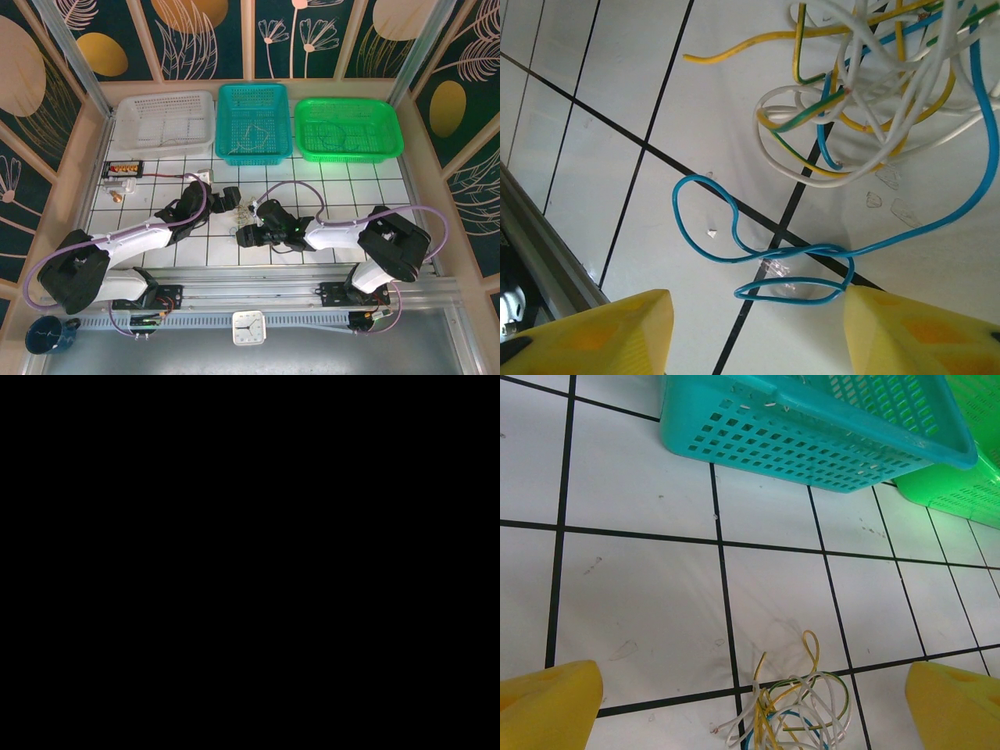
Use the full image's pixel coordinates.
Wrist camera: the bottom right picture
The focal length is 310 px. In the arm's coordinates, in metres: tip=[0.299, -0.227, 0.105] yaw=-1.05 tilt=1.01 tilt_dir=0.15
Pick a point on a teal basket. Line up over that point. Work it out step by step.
Teal basket: at (812, 448)
Where the gripper would land: (663, 691)
Gap right in the picture ≈ 0.070 m
Gap up in the picture ≈ 0.159 m
Picture right, in the arm's axes = (cos(yaw), sin(yaw)) = (cos(-1.05), sin(-1.05)) = (0.498, -0.867)
Picture up, in the arm's axes = (-sin(yaw), cos(yaw)) = (0.867, 0.498)
Move = gap right × picture right + gap up × picture up = 0.070 × (0.498, -0.867) + 0.159 × (0.867, 0.498) = (0.173, 0.018) m
Target = tip + move = (0.299, -0.227) + (0.173, 0.018) = (0.472, -0.209) m
Length of the move = √(0.173² + 0.018²) = 0.174 m
Already lined up (within 0.02 m)? 0.174 ≥ 0.02, so no
